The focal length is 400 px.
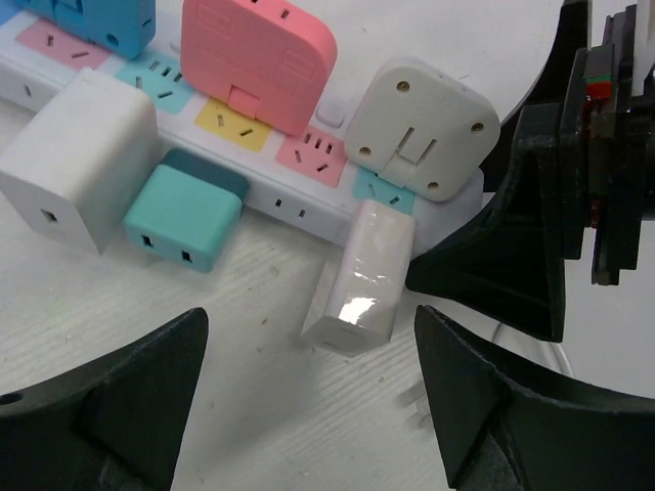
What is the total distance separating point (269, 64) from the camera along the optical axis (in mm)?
168

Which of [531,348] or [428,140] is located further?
[531,348]

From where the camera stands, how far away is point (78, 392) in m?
0.078

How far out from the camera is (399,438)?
23.0cm

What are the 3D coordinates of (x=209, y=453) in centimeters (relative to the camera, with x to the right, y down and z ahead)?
(-6.4, 10.5, 20.2)

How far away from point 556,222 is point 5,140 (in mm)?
263

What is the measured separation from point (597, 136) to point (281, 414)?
0.624 ft

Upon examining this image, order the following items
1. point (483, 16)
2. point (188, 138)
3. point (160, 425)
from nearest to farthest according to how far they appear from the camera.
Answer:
point (160, 425), point (188, 138), point (483, 16)

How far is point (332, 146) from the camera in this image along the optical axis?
0.679 feet

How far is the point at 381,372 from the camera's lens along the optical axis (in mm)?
235

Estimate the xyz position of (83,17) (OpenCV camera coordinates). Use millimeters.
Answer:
(-113, -104, 177)

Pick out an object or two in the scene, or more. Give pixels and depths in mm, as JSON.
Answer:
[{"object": "socket", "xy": [297, 199], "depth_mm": 195}, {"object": "white cube charger", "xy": [77, 174], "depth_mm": 140}, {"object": "blue plug", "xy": [97, 20], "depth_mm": 176}, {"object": "teal plug", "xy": [185, 217], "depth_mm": 165}, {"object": "long white charger", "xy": [360, 276], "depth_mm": 171}, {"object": "cream square adaptor", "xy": [420, 128], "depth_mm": 183}]

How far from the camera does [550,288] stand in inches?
6.09

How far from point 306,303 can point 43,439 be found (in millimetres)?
171

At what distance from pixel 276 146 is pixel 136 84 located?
7.1 centimetres

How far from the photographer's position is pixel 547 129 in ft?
0.376

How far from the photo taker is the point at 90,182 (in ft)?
0.472

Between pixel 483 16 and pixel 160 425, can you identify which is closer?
pixel 160 425
